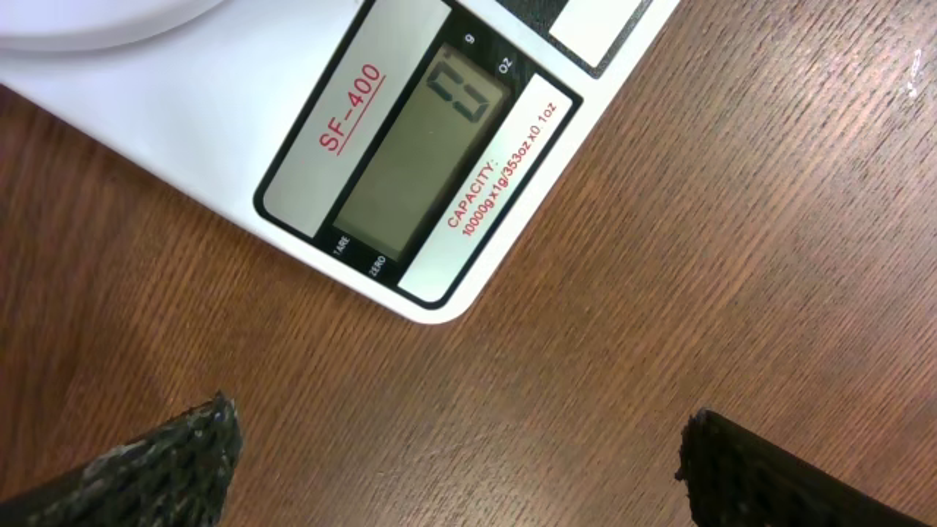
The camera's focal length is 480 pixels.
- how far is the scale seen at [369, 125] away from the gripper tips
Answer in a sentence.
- The scale seen at [369, 125] is 7.4 centimetres away.
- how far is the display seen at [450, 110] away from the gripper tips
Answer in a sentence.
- The display seen at [450, 110] is 7.5 centimetres away.
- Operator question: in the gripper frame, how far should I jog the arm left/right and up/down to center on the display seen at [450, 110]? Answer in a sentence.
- You'd move 0.4 centimetres left and 5.5 centimetres up.
